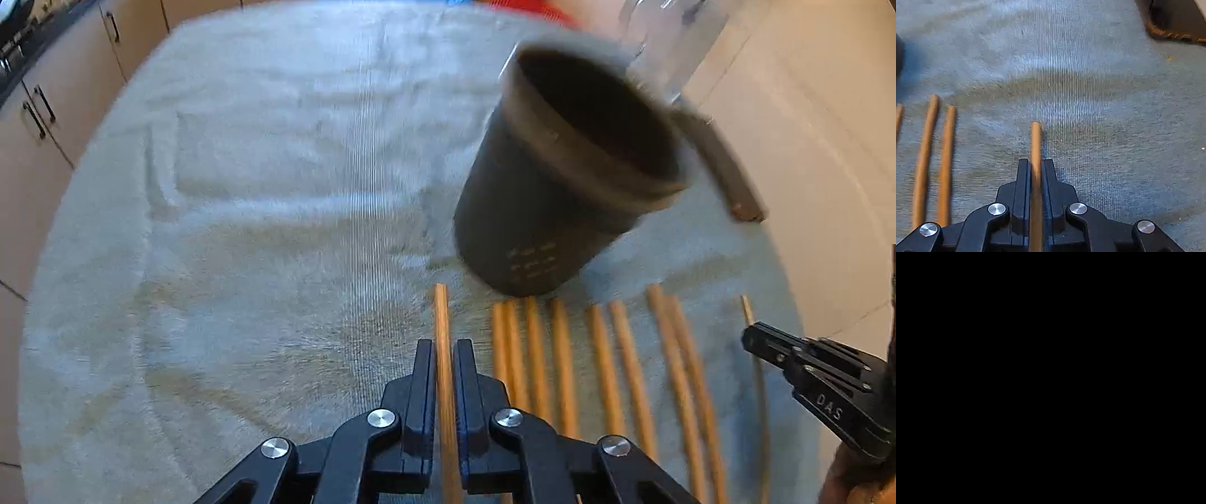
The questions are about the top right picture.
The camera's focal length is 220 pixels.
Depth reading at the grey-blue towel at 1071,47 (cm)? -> 17 cm from the camera.
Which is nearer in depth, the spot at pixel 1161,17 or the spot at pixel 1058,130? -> Should be the spot at pixel 1058,130.
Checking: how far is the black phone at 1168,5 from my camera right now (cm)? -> 18 cm, roughly.
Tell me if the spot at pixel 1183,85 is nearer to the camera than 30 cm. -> yep
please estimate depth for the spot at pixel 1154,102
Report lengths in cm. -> Looks like 15 cm.
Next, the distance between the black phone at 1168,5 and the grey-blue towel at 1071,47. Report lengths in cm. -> approx 12 cm
